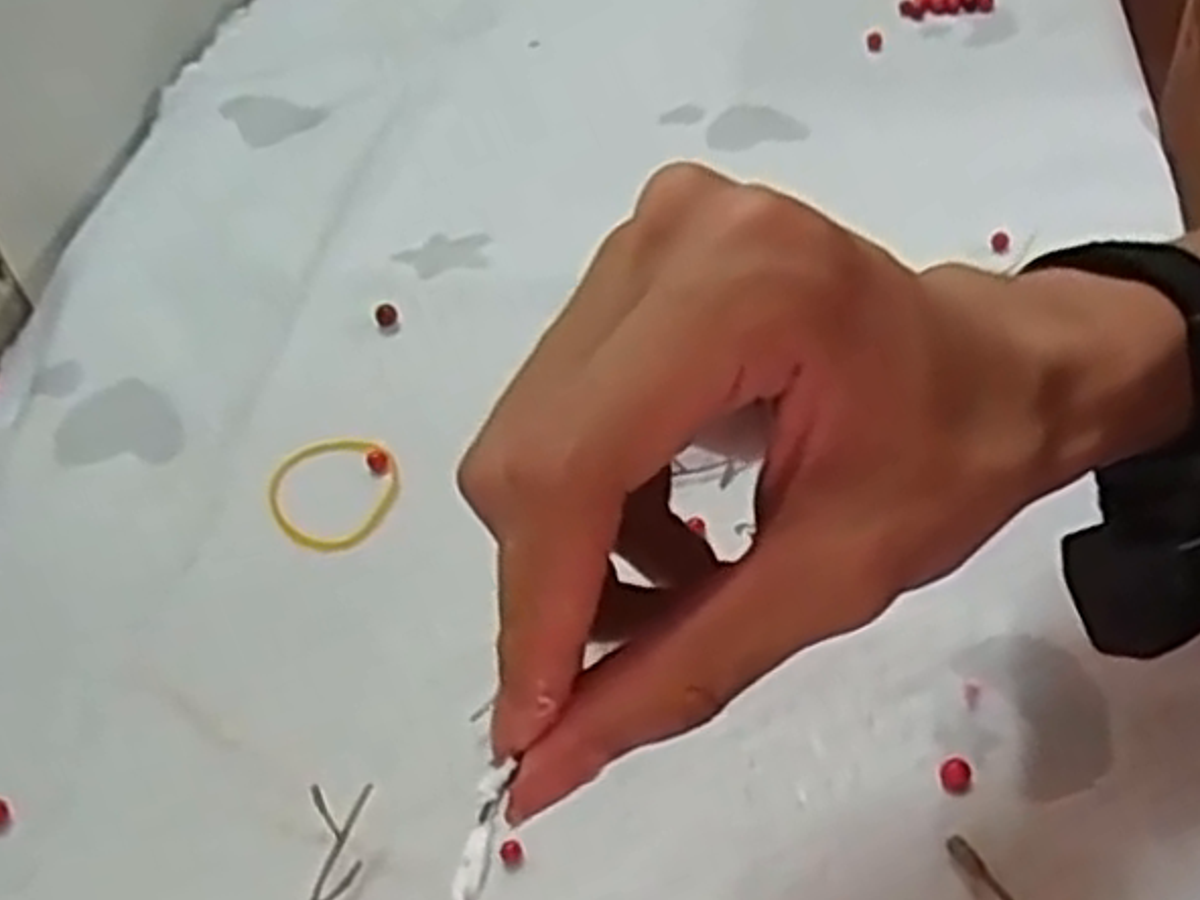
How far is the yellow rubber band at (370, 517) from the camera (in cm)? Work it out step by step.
Edges: (266, 493), (400, 493)
Real span: about 4.5 cm
Span in pixels = 400 - 266 = 134 px
Focal length: about 1320 px
Distance from the camera = focal length * real span / span in pixels = 1320 * 4.5 / 134 = 44.3 cm
